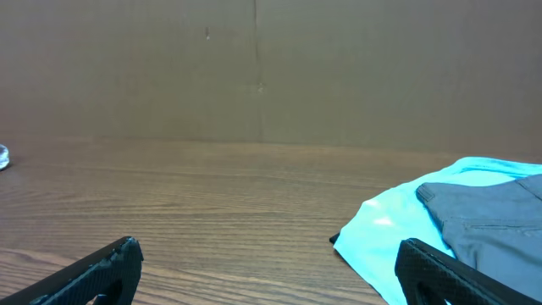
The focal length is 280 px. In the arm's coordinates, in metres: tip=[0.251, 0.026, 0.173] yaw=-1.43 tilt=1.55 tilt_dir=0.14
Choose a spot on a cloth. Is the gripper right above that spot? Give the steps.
Cloth: at (392, 219)
Where the gripper would land: below the picture
Offset right in the picture ≈ 0.165 m
Offset up in the picture ≈ 0.225 m
Picture right, in the arm's axes = (cos(yaw), sin(yaw)) = (cos(-1.43), sin(-1.43)) = (0.140, -0.990)
Picture up, in the arm's axes = (-sin(yaw), cos(yaw)) = (0.990, 0.140)
Move = offset right × picture right + offset up × picture up = 0.165 × (0.140, -0.990) + 0.225 × (0.990, 0.140) = (0.246, -0.132) m
Target = tip + move = (0.251, 0.026) + (0.246, -0.132) = (0.497, -0.106) m
Distance to move = √(0.246² + (-0.132)²) = 0.279 m
Lined up (within 0.02 m)? 0.279 ≥ 0.02, so no
